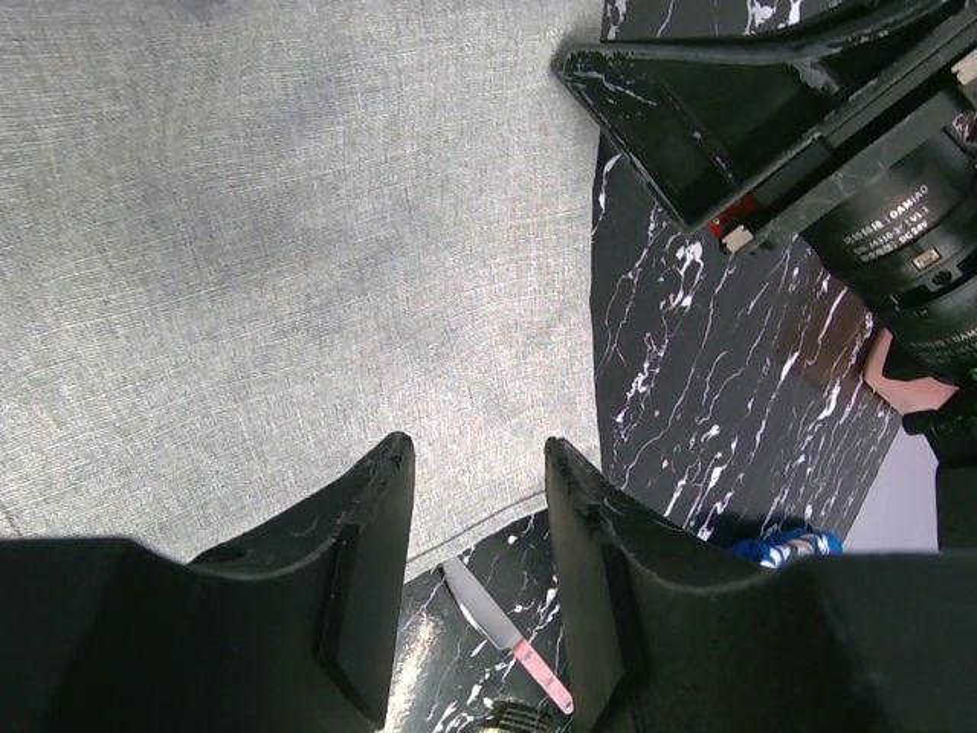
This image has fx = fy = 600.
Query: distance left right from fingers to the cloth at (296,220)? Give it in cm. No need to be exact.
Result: I'd say 7 cm to the left.
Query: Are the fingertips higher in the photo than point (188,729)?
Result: Yes.
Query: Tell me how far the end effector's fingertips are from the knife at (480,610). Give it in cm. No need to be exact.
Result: Distance is 22 cm.
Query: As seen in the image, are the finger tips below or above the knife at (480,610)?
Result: In the image, the finger tips are above the knife at (480,610).
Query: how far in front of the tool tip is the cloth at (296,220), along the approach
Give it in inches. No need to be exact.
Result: About 4 in, forward only.
